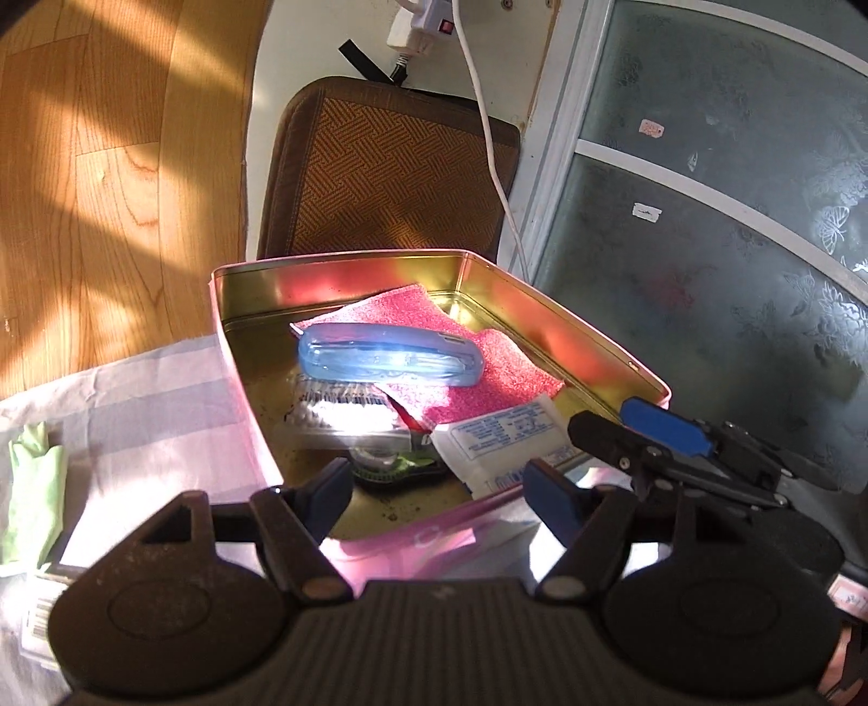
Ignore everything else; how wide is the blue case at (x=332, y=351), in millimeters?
I'd put it at 44 millimeters.
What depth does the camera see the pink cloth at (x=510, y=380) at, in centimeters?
About 36.2 centimeters from the camera.
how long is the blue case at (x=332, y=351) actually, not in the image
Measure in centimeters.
Roughly 14.1 centimeters at its longest.
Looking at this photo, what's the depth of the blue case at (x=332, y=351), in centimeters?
I'd estimate 27.9 centimeters.
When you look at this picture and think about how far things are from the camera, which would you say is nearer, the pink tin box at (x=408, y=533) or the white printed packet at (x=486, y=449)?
The closer one is the pink tin box.
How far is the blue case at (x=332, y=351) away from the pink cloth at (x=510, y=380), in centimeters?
Looks like 16.3 centimeters.
